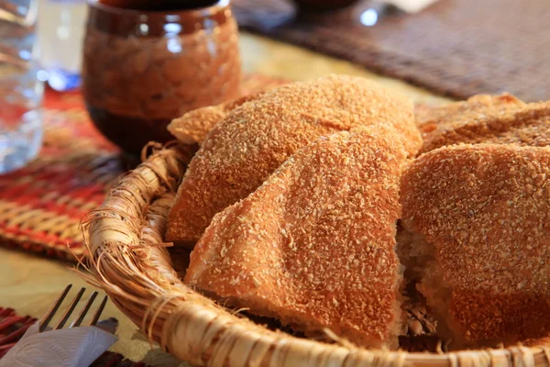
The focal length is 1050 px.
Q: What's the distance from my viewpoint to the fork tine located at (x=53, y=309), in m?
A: About 0.368 meters.
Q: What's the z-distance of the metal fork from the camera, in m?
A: Roughly 0.368 meters.
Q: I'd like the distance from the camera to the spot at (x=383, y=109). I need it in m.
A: The depth is 0.375 meters.
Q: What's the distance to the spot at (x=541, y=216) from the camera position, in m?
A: 0.318 meters, roughly.
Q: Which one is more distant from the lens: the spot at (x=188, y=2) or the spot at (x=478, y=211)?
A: The more distant is the spot at (x=188, y=2).
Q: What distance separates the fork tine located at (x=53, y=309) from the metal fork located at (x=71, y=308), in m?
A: The distance is about 0.006 meters.
